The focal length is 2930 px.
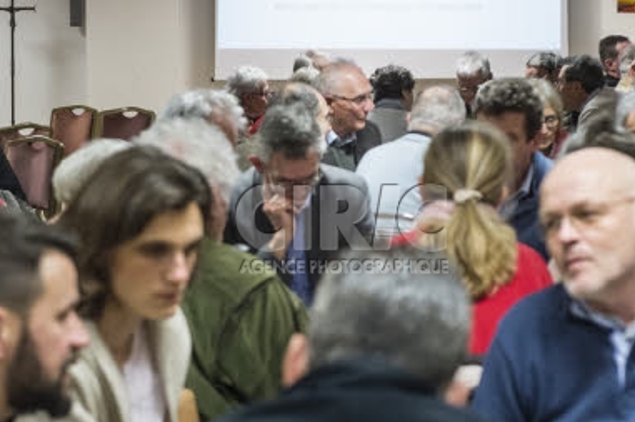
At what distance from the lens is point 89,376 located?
4.64 m

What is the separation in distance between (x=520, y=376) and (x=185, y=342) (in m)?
0.63

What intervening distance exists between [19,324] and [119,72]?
20.0 metres

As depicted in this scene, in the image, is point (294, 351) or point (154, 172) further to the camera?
point (154, 172)

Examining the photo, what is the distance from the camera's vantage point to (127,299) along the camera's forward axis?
4.78 m

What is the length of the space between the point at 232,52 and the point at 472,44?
194 cm

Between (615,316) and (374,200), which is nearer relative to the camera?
(615,316)

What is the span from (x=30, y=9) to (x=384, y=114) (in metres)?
10.8

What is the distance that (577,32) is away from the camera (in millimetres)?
24039

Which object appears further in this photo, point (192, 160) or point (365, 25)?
point (365, 25)

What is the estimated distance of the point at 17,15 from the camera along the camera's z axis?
963 inches

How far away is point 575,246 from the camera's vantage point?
4.82 metres

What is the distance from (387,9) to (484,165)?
17189 mm

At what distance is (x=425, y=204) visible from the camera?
23.3ft

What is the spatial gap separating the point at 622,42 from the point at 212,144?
40.7 ft

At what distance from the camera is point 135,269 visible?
476cm

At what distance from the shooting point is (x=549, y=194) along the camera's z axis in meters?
4.98

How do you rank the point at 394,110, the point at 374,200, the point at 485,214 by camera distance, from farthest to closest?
1. the point at 394,110
2. the point at 374,200
3. the point at 485,214

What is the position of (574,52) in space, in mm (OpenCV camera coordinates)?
(2112, -1303, 24113)

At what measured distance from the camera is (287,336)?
225 inches

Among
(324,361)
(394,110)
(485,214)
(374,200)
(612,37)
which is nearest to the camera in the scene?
(324,361)

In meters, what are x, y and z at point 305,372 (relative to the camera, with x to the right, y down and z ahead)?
(-0.01, 0.17, 3.14)

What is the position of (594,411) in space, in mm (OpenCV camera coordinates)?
(446, 323, 4726)
